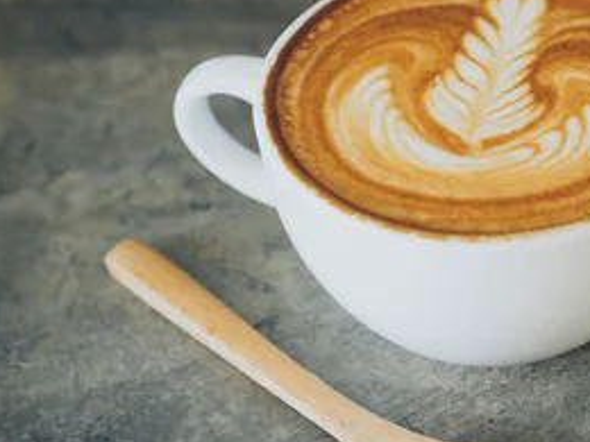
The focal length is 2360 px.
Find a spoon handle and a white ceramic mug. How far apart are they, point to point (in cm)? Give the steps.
Spoon handle: pixel (239, 343), depth ≈ 55.6 cm
White ceramic mug: pixel (457, 270), depth ≈ 51.4 cm
Offset in the image plane ≈ 5.6 cm
Depth offset = 55.6 − 51.4 = 4.2 cm
Distance = √(offset in the image plane² + depth offset²) = √(5.6² + 4.2²) = 7.0 cm
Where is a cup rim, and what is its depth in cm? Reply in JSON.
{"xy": [509, 236], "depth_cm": 51.1}
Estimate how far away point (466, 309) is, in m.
0.523
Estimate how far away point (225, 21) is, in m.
0.682
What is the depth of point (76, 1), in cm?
69.4
